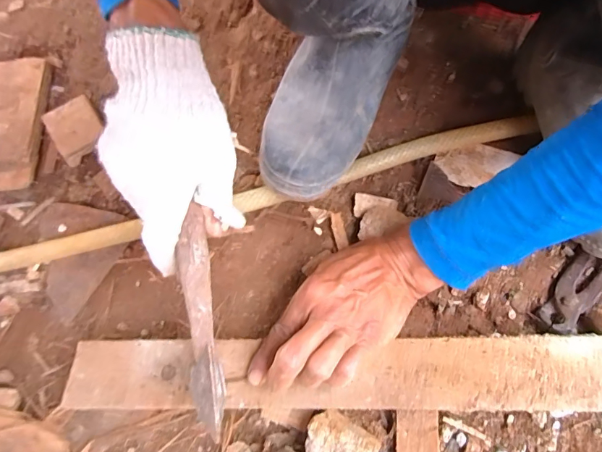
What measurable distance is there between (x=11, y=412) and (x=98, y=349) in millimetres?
97

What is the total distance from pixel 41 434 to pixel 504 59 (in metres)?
0.600

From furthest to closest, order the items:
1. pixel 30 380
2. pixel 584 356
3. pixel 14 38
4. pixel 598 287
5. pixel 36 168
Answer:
1. pixel 14 38
2. pixel 36 168
3. pixel 30 380
4. pixel 598 287
5. pixel 584 356

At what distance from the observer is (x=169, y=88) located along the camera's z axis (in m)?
0.300

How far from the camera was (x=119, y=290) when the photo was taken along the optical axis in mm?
435

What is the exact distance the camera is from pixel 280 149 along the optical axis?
39.4 centimetres

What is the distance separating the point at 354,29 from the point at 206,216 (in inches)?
7.34

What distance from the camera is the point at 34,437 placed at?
1.250 feet

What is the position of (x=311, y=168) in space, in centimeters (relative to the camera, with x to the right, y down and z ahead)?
(1.2, -5.3, 38.2)

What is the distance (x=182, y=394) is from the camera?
1.155ft

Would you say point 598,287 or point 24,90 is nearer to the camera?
point 598,287

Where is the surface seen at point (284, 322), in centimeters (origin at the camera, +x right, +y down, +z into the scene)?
(-1.1, 7.7, 33.2)

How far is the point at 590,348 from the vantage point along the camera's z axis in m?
0.304

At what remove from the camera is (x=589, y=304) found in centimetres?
34.8

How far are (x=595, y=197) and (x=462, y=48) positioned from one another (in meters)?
0.312

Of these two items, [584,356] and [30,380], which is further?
[30,380]

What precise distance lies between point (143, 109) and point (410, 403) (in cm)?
29.4

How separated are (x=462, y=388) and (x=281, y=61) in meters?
0.400

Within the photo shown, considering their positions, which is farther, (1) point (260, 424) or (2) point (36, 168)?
(2) point (36, 168)

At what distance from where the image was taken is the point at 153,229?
0.330 m

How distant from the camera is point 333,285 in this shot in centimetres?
32.0

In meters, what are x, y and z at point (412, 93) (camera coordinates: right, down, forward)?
(0.127, -0.149, 0.457)

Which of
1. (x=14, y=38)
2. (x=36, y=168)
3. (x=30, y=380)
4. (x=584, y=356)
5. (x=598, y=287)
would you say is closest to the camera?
(x=584, y=356)
